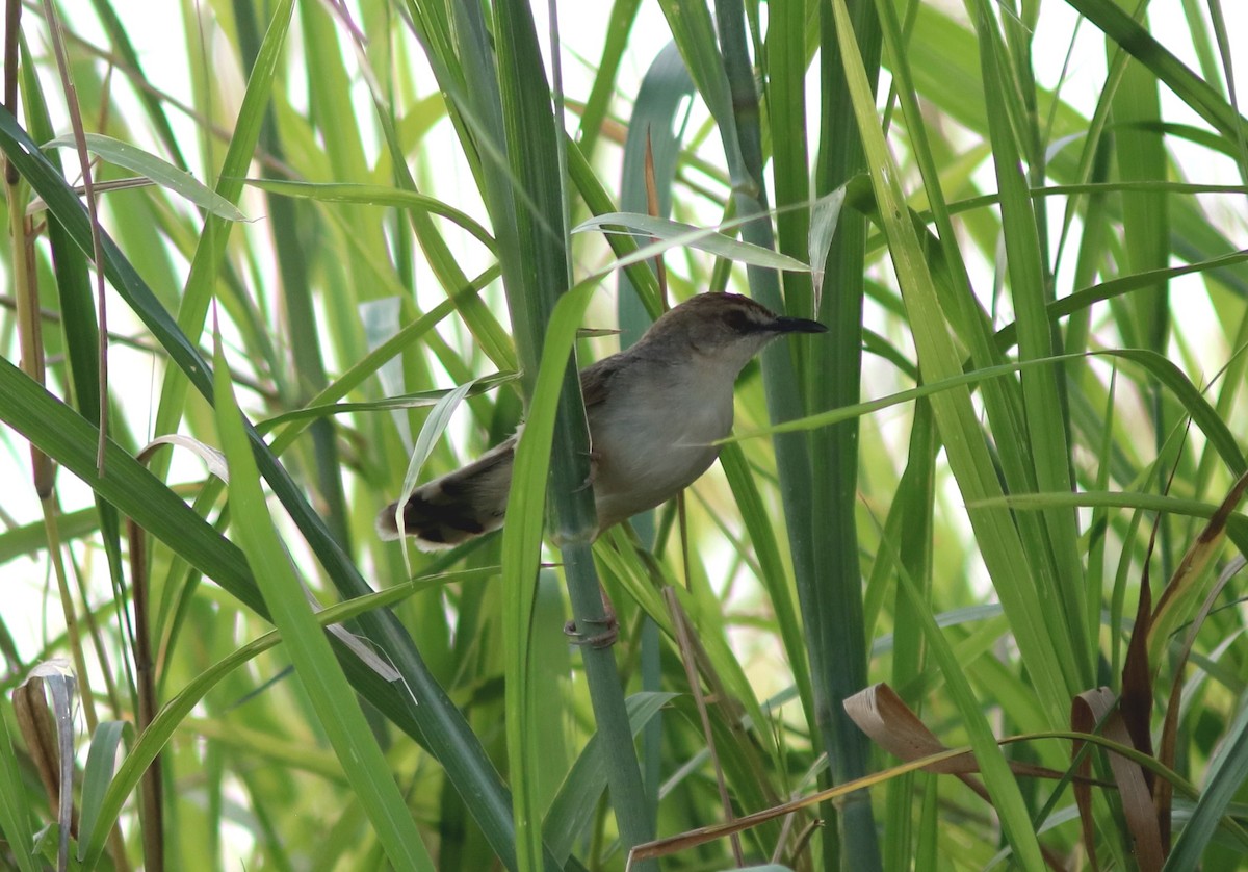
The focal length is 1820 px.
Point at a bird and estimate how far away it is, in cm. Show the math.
Location: (624, 422)
Edge pixels: (385, 539), (815, 322)
Size in pixels = sqrt((815 - 385)**2 + (539 - 322)**2) = 482 px
True size ~ 13.0 cm
Distance from the camera = focal length * true size / size in pixels = 1820 * 13.0 / 482 = 49.1 cm
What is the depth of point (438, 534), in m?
0.50
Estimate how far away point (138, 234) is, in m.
0.51
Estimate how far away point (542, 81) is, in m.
0.33
